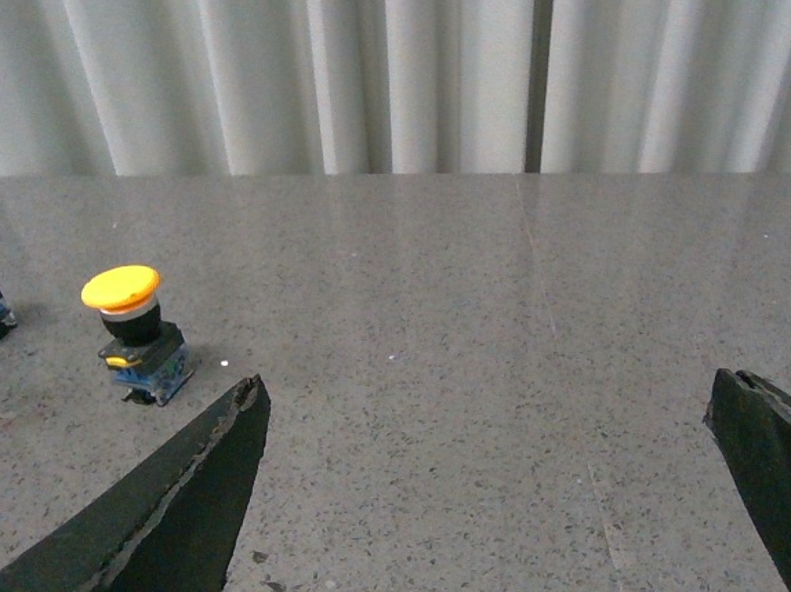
How far is the yellow cap @ (126,287) beyond where the jaws currently end, along the gripper axis (cm)? Digits only.
17.0
Left/right offset of the yellow cap @ (126,287) with respect to the end effector (cm)? Digits only. Positive means right.
-16.9
